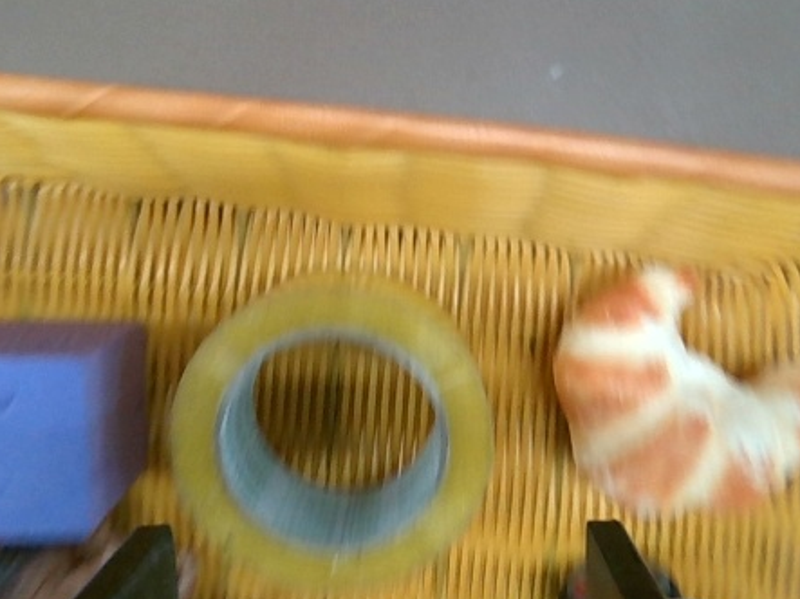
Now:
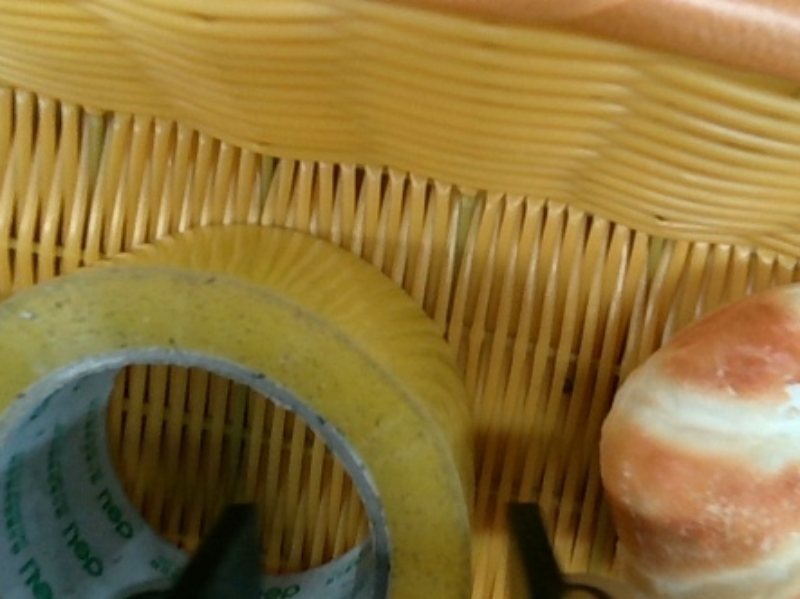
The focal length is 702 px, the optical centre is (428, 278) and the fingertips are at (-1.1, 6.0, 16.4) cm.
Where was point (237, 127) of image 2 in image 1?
[332, 209]
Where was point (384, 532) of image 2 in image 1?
[445, 418]
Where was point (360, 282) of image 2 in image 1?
[410, 295]
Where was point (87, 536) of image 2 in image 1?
[256, 458]
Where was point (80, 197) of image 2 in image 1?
[234, 259]
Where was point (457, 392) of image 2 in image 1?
[470, 354]
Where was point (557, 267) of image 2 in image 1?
[519, 275]
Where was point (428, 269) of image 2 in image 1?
[445, 284]
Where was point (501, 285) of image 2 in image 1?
[488, 289]
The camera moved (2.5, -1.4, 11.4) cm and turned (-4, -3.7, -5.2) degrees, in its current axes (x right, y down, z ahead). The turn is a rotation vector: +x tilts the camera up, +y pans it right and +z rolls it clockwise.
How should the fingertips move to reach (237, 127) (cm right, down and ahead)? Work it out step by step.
Match in image 1: (332, 209)
Lens distortion: small
With the camera's turn undone = (332, 209) rotated by (4, 3.7, 5.2) degrees = (386, 153)
Parallax in x = 386 - 237 = 149 px
Pixels from centre = 386 - 428 = -42 px
Depth = (focal length * move right - pixels from centre * move ahead) / parallax = (702 * 2.5 - (-42) * 11.4) / 149 = (1755 - (-478.8)) / 149 = 2233.8 / 149 = 15.0 cm
Right of the camera = (x - centre x) * depth / focal length = (237 - 428) * 15.0 / 702 = -4.1 cm
Down from the camera = (y - centre y) * depth / focal length = (127 - 278) * 15.0 / 702 = -3.2 cm
From the fingertips = (right, down, depth) - fingertips = (-4.1, -3.2, 15.0) - (-1.1, 6.0, 16.4) = (-3.0, -9.2, -1.4) cm
If I closed now, would that point be between the fingertips? no
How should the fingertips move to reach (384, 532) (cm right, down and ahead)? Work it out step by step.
Match in image 1: (445, 418)
Lens distortion: small
With the camera's turn undone = (445, 418) rotated by (4, 3.7, 5.2) degrees = (480, 371)
Parallax in y = 371 - 532 = -161 px
Pixels from centre = 371 - 278 = 93 px
Depth = (focal length * move down - pixels from centre * move ahead) / parallax = (702 * (-1.4) - 93 * 11.4) / (-161) = (-982.8 - 1060.2) / (-161) = -2043 / (-161) = 12.7 cm
Right of the camera = (x - centre x) * depth / focal length = (384 - 428) * 12.7 / 702 = -0.8 cm
Down from the camera = (y - centre y) * depth / focal length = (532 - 278) * 12.7 / 702 = 4.6 cm
From the fingertips = (right, down, depth) - fingertips = (-0.8, 4.6, 12.7) - (-1.1, 6.0, 16.4) = (0.3, -1.4, -3.7) cm
If I closed now, would that point be between the fingertips? maybe
